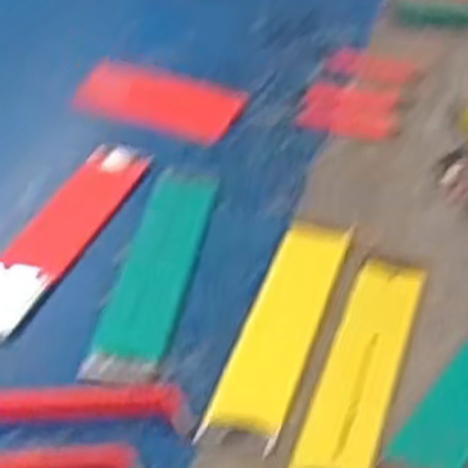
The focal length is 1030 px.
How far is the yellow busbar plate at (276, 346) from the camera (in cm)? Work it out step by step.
Endpoints: (326, 227), (239, 430)
True size ≈ 25.4 cm
Size in the image = √((326 − 239)² + (430 − 227)²) = 221 px
Distance from the camera = focal length × true size / size in the image = 1030 × 25.4 / 221 = 118.4 cm
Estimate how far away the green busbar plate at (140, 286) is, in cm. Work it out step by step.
Endpoints: (190, 171), (114, 378)
True size ≈ 26.5 cm
Size in the image = √((190 − 114)² + (378 − 171)²) = 221 px
Distance from the camera = focal length × true size / size in the image = 1030 × 26.5 / 221 = 123.5 cm
